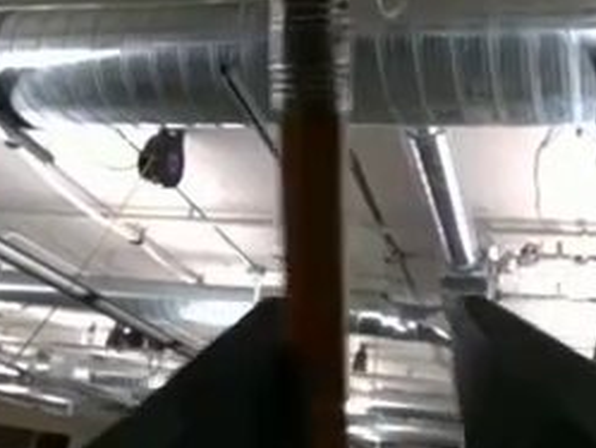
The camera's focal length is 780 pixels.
Operator: Distance of the spot at x=128, y=365 from the lens in metres?
Robot: 5.59 metres
Operator: which is deeper the spot at x=575, y=77 or the spot at x=484, y=252
Robot: The spot at x=484, y=252
Operator: What's the depth to the spot at x=49, y=154 in metres?
Robot: 3.98 metres
Operator: Length of the straight line joining the spot at x=159, y=446 and the spot at x=120, y=29 in metres?
Robot: 3.03 metres
Operator: Is distance camera to the spot at x=120, y=29 smaller than 6 metres?
Robot: Yep
Operator: Let me know the depth of the spot at x=159, y=446. (Unit: metres)
Robot: 0.07 metres
